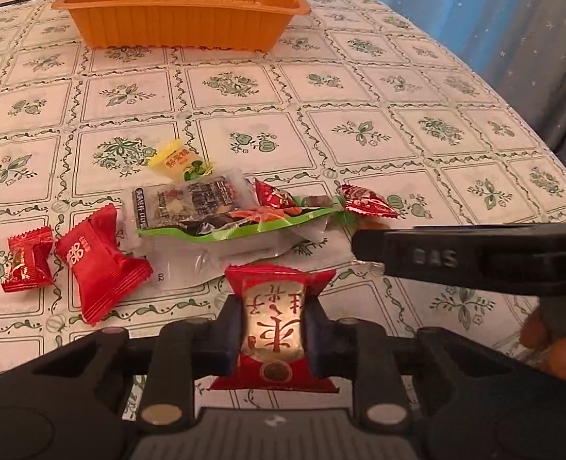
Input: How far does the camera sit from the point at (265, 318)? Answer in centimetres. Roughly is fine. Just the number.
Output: 12
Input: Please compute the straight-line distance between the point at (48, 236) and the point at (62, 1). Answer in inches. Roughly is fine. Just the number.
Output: 11
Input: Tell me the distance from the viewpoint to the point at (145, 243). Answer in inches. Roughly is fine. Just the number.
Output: 9
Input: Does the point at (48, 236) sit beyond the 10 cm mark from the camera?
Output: Yes.
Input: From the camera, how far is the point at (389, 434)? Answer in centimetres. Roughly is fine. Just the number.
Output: 6
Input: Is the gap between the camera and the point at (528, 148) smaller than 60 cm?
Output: Yes.
